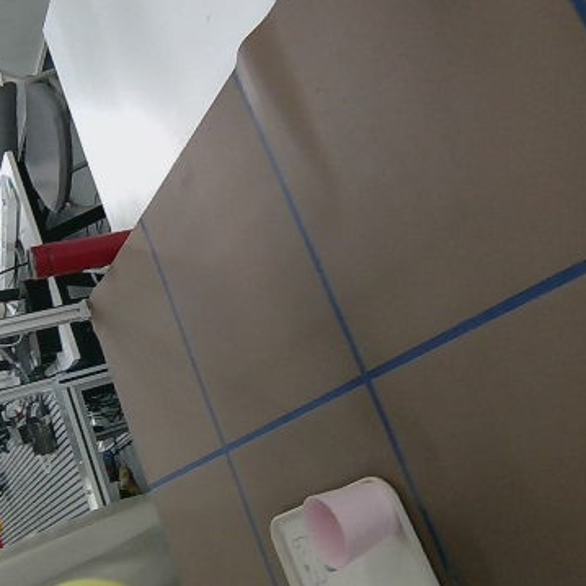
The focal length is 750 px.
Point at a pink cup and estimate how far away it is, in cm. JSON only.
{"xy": [350, 518], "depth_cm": 75.9}
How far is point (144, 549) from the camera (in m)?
1.94
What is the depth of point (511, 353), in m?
0.63
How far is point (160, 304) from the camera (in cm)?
125.1
